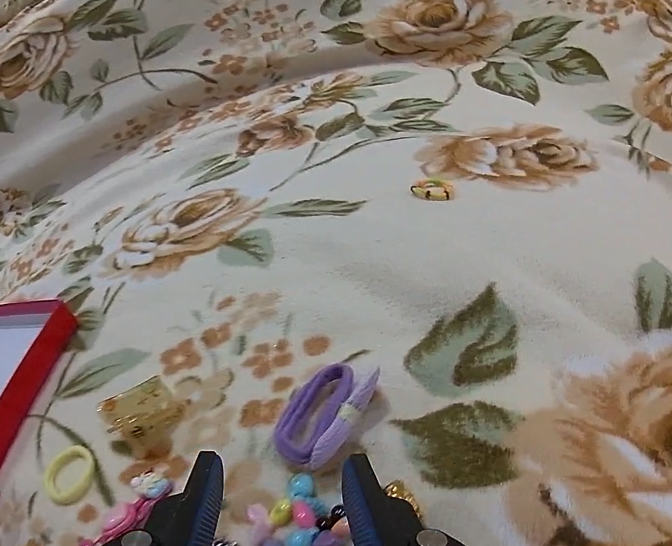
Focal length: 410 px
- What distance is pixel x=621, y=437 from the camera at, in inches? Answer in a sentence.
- Seen from the camera, pixel x=621, y=437 lies at a depth of 5.1 inches.
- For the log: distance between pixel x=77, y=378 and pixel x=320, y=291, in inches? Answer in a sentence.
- A string stretched from pixel x=77, y=378 to pixel x=320, y=291 would measure 7.1 inches.
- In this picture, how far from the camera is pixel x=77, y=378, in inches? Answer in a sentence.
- Pixel x=77, y=378 sits 9.4 inches from the camera.
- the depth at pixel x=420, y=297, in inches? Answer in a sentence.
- Pixel x=420, y=297 has a depth from the camera of 8.4 inches.
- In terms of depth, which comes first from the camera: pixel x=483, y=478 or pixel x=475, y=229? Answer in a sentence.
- Depth-wise, of pixel x=483, y=478 and pixel x=475, y=229, the nearer is pixel x=483, y=478.
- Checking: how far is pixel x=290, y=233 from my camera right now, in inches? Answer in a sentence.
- From the lens, pixel x=290, y=233 is about 11.1 inches away.
